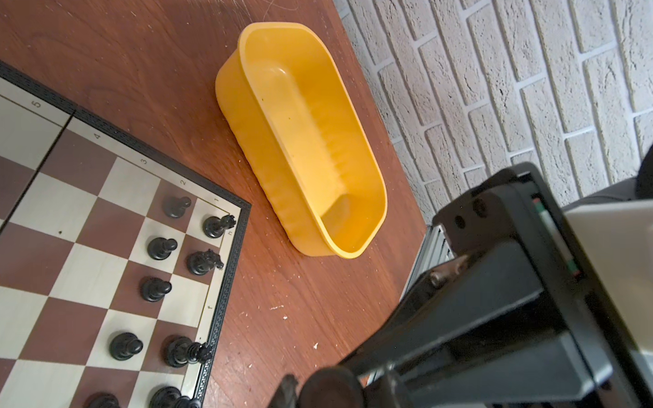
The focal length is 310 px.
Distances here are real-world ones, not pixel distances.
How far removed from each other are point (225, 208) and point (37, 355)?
150 mm

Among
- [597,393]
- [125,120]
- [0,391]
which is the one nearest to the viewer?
[597,393]

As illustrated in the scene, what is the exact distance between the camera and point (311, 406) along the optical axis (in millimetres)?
84

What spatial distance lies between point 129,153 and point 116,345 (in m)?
0.125

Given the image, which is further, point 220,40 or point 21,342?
point 220,40

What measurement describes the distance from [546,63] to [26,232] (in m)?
0.683

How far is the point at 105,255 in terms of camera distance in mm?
210

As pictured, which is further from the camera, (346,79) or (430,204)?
(430,204)

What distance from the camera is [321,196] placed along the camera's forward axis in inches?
16.63

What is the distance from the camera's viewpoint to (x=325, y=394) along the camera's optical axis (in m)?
0.085

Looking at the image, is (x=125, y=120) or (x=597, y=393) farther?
(x=125, y=120)

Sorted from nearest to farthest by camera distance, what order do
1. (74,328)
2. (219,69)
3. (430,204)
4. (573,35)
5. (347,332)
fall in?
1. (74,328)
2. (219,69)
3. (347,332)
4. (573,35)
5. (430,204)

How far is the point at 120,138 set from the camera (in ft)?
0.773

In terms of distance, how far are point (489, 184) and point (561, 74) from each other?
53.8cm

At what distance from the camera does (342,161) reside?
0.442 metres

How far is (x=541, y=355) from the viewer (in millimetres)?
97

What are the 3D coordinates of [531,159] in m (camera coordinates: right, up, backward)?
(0.406, 0.082, -0.583)

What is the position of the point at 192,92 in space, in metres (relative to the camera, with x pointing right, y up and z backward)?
(-0.130, 0.102, -0.311)

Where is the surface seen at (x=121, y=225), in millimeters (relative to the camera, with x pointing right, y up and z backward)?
(-142, -14, -222)

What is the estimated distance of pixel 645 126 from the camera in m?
0.481

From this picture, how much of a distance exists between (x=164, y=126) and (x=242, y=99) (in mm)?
73

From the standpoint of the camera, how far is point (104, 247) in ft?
0.692

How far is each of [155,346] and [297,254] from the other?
0.176m
